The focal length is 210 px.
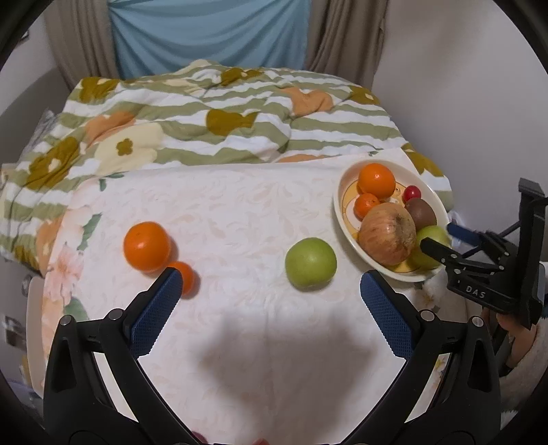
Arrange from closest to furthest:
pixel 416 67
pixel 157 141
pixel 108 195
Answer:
pixel 108 195 → pixel 157 141 → pixel 416 67

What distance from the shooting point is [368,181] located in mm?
265

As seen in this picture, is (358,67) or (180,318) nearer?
(180,318)

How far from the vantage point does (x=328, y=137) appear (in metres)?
0.68

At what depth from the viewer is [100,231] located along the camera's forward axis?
23.4 cm

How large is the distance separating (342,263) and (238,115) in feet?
2.03

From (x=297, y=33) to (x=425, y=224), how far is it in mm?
1420

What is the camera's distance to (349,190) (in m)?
0.29

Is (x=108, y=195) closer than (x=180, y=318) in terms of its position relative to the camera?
No

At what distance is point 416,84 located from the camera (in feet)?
2.30

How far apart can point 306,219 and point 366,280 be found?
0.565ft

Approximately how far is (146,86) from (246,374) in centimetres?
99.1

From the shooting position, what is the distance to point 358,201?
258 mm

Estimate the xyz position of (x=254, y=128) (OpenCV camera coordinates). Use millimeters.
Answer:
(-50, -228, 566)

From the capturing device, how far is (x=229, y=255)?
237 millimetres

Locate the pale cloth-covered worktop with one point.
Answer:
(223,212)

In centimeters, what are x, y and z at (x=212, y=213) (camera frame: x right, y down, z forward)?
(-7.8, 0.6, 26.7)

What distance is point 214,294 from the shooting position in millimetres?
210
